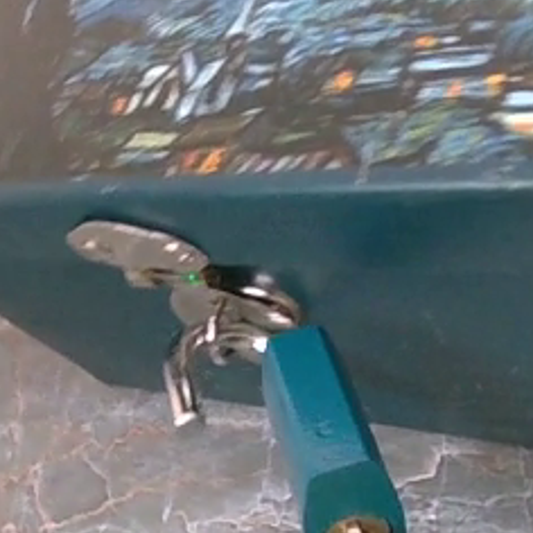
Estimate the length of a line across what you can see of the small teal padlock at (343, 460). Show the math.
True size ~ 1.0 cm
Endpoints: (290, 476), (377, 450)
Size in pixels = sqrt((377 - 290)**2 + (476 - 450)**2) = 91 px
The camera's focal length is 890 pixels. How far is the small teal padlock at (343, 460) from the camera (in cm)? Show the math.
Depth = focal length * true size / size in pixels = 890 * 1.0 / 91 = 9.8 cm
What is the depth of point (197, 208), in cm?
10.5
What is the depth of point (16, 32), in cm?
14.3
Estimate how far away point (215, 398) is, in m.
0.19
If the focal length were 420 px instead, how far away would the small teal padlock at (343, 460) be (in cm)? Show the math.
Depth = focal length * true size / size in pixels = 420 * 1.0 / 91 = 4.6 cm
